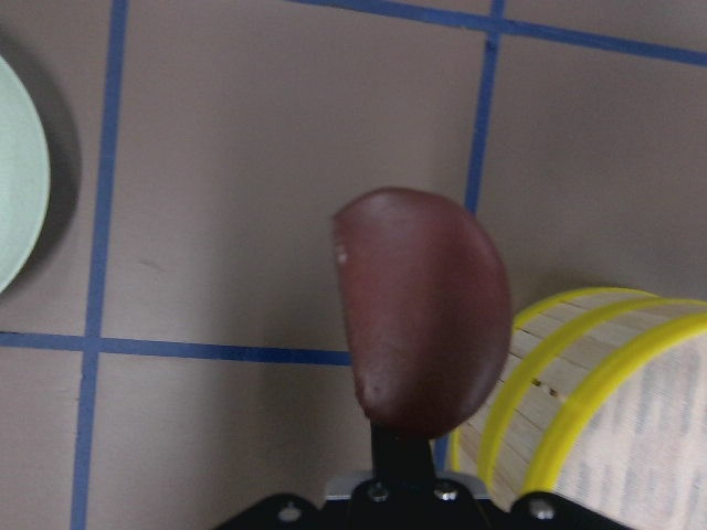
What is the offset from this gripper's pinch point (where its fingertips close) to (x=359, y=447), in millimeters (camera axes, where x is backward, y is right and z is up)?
(-199, -11, -71)

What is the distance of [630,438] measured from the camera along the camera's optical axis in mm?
293

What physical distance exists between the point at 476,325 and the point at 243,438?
254mm

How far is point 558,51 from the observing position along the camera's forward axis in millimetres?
357

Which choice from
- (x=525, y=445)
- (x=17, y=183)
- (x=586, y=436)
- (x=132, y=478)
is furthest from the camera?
(x=132, y=478)

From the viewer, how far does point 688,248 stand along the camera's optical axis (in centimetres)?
38.0

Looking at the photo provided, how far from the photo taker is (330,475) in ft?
1.175

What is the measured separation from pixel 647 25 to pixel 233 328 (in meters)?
0.362

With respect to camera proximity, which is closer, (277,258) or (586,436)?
(586,436)

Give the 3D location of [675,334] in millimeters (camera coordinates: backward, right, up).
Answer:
(-254, 158, -35)

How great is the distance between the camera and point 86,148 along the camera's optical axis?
1.061 ft

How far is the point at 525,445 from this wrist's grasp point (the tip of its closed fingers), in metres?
0.129

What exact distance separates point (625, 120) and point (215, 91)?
287 mm

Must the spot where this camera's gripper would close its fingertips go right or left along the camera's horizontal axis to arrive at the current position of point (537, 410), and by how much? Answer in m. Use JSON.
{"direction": "right", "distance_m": 0.081}

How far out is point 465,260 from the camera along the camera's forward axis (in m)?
0.151

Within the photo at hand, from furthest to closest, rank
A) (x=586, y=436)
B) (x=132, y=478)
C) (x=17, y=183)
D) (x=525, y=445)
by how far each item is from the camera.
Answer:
(x=132, y=478), (x=17, y=183), (x=586, y=436), (x=525, y=445)

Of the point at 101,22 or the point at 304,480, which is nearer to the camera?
the point at 101,22

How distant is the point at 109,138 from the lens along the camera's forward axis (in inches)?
12.79

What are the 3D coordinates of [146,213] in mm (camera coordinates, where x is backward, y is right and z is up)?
(-331, -137, 33)

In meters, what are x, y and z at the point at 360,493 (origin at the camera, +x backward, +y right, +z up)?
(-0.115, 0.001, -0.051)

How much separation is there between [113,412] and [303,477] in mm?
135

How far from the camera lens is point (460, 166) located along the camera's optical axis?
0.355 meters

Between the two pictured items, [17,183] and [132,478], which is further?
[132,478]

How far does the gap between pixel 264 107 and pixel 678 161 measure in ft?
0.987

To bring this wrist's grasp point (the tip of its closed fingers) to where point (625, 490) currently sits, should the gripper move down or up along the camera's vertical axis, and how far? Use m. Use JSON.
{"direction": "down", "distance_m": 0.073}

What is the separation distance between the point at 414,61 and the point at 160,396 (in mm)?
283

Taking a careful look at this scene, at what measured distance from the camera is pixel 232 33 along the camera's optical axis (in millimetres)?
330
